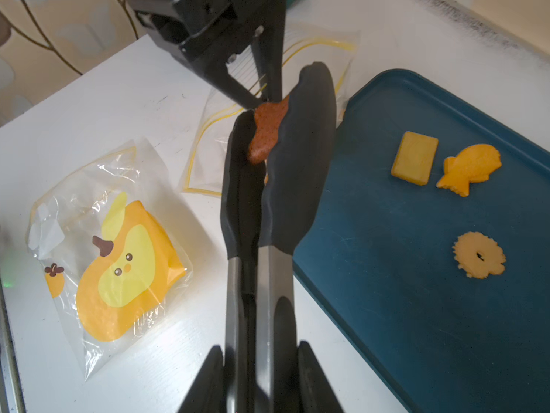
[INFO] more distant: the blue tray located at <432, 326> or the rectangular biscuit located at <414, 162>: rectangular biscuit
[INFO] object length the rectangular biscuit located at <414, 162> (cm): 5.5
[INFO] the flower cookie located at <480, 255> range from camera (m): 0.235
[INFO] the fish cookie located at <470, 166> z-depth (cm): 25.0
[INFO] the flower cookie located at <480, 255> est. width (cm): 4.3
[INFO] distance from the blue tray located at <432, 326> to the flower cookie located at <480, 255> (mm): 80
